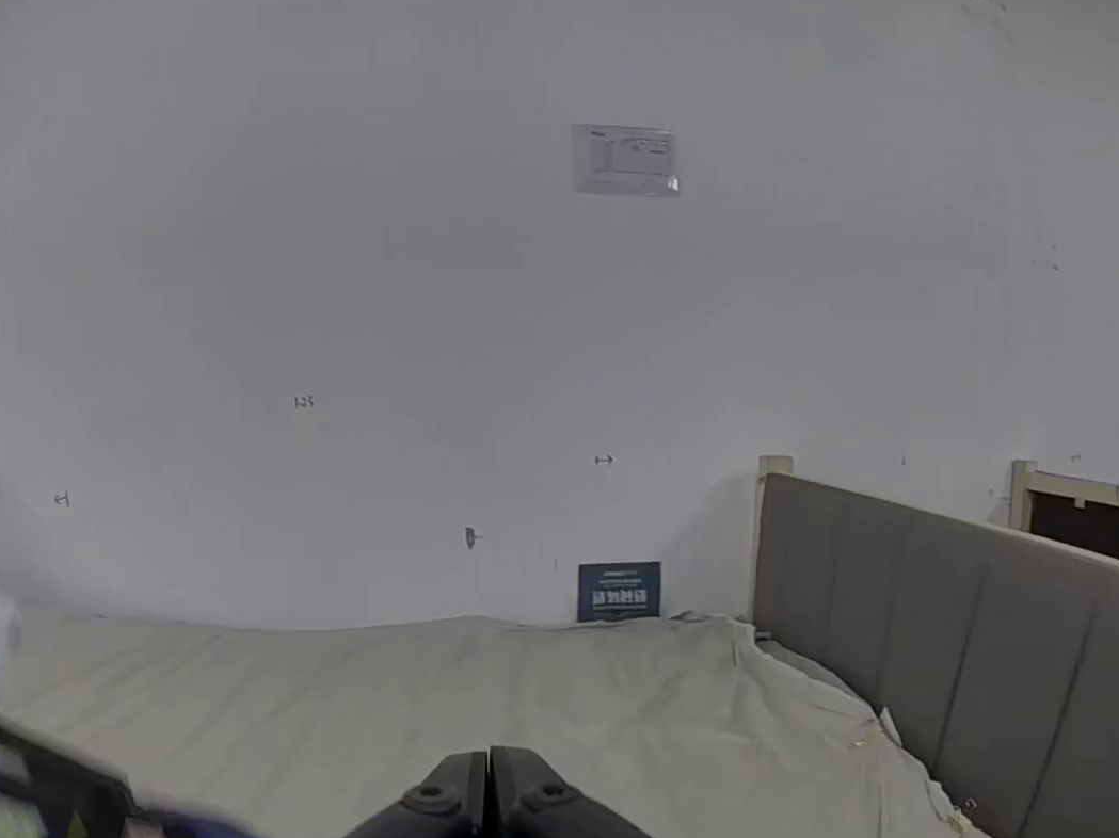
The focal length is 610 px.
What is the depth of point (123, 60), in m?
1.069
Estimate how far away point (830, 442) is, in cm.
122.9
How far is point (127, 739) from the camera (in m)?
0.682
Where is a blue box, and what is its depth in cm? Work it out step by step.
Pixel: (610, 590)
Edge pixels: (578, 593), (661, 590)
Size in pixels = √((661 − 578)² + (593 − 590)²) = 83 px
Physical size ≈ 17.9 cm
Depth = focal length × physical size ÷ size in pixels = 610 × 17.9 ÷ 83 = 131.6 cm
